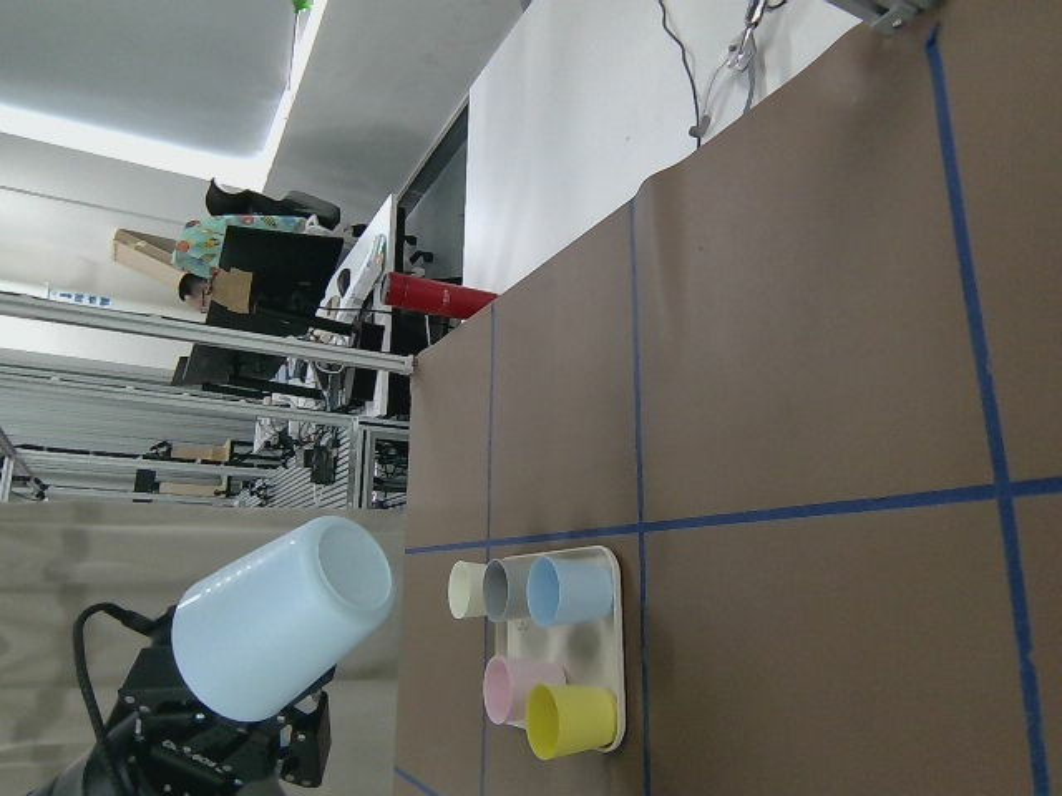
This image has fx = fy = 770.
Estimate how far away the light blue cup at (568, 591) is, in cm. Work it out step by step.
Actual size ≈ 9.5 cm
Edges: (528, 591), (613, 591)
Apparent size = 613 - 528 = 85 px
Distance from the camera = focal length · actual size / apparent size = 770 · 9.5 / 85 = 86.1 cm
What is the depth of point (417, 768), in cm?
132.4
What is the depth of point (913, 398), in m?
0.564
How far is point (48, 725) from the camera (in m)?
1.670
